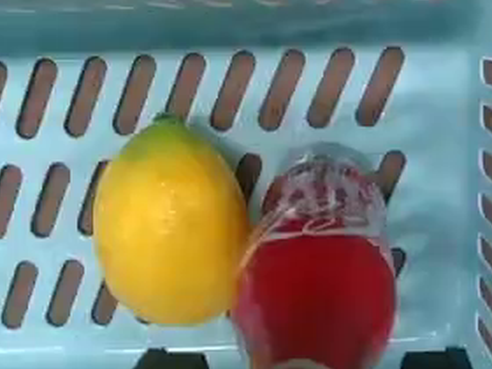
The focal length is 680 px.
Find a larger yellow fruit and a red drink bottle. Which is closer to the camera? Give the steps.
Larger yellow fruit: pixel (171, 208), depth: about 26.1 cm
Red drink bottle: pixel (315, 303), depth: about 18.2 cm
Depths: 18.2 < 26.1
Answer: red drink bottle
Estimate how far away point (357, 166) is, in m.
0.298
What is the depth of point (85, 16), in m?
0.291
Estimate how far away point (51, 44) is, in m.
0.296
